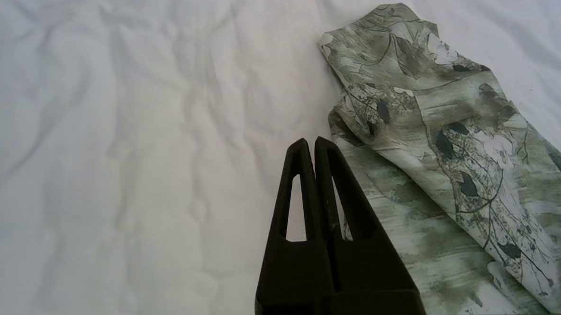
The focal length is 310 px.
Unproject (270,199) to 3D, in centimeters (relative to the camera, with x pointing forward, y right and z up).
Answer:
(29.3, -1.0, -4.1)

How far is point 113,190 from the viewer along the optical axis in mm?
273

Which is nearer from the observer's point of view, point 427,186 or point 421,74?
point 427,186

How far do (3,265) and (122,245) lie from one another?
88 millimetres

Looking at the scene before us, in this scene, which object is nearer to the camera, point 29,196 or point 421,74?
point 29,196

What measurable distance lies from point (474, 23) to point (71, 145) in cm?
47.6

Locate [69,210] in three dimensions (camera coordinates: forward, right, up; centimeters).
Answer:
(26.2, -18.1, -4.6)

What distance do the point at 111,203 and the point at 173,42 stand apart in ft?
0.574

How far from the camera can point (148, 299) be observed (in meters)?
0.252

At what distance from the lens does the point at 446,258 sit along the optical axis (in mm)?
252

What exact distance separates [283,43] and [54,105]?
236 millimetres

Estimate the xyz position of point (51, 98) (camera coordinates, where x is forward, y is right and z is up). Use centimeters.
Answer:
(28.9, -21.5, 5.5)

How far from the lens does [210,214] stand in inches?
11.00

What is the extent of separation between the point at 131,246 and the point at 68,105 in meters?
0.147

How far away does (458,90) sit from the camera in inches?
11.39

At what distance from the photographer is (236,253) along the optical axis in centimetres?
27.3

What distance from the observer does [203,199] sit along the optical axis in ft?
0.928

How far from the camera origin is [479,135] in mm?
281

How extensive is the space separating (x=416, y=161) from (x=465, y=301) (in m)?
0.116

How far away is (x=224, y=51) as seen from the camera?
331 millimetres

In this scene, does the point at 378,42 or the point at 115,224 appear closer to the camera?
the point at 115,224
